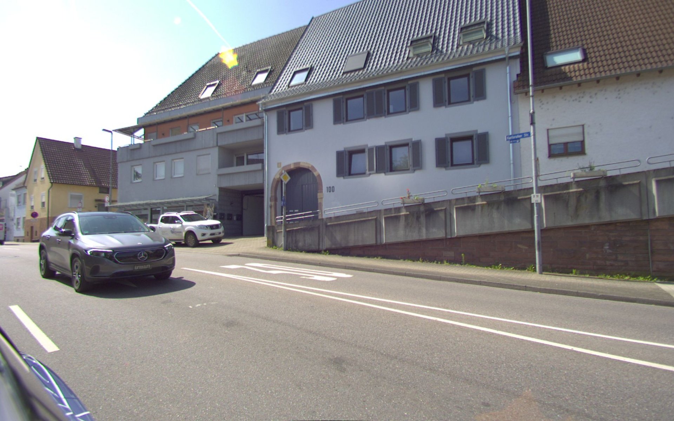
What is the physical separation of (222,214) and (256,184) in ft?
11.5

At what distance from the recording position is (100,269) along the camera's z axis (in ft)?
23.2

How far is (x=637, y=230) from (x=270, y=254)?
11.7 metres

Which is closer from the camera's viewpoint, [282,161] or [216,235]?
[216,235]

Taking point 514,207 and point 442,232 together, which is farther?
point 442,232

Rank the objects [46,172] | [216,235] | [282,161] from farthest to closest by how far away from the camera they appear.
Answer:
1. [46,172]
2. [282,161]
3. [216,235]

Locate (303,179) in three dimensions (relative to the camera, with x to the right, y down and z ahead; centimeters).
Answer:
(-161, -167, 2004)

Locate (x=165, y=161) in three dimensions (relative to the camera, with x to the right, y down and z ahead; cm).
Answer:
(-1180, -326, 2478)

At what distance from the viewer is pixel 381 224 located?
505 inches

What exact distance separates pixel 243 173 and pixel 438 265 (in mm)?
13851

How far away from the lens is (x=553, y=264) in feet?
33.5

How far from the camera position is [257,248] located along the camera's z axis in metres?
16.1

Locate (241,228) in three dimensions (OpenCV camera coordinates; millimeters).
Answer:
(-6178, 1278, 24022)

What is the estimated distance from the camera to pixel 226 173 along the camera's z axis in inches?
863

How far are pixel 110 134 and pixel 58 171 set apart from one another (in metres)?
12.8

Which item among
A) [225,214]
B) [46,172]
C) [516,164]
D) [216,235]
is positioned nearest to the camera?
[516,164]

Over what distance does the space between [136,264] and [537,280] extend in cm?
953

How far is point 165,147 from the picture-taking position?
24.5m

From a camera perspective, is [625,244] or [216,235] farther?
[216,235]

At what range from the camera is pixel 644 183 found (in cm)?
914

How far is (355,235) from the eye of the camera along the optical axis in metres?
13.3

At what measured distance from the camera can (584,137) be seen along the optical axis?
1356cm

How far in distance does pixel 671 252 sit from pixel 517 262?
11.5 feet
